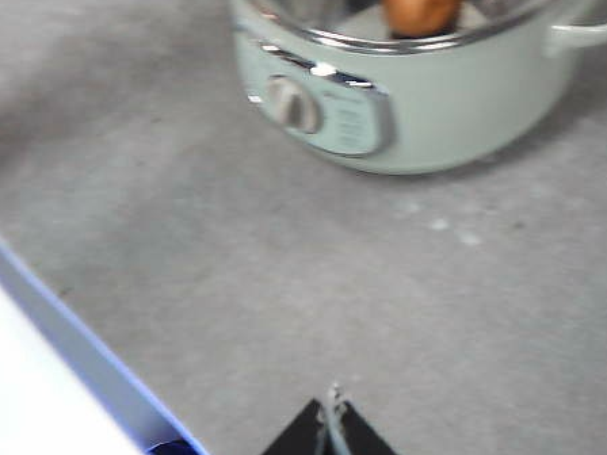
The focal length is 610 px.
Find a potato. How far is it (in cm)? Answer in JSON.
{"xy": [422, 2], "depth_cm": 39.3}
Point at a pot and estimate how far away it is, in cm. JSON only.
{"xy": [432, 100], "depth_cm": 35.9}
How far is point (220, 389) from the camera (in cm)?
40.5
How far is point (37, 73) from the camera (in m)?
0.54
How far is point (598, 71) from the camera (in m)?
0.47
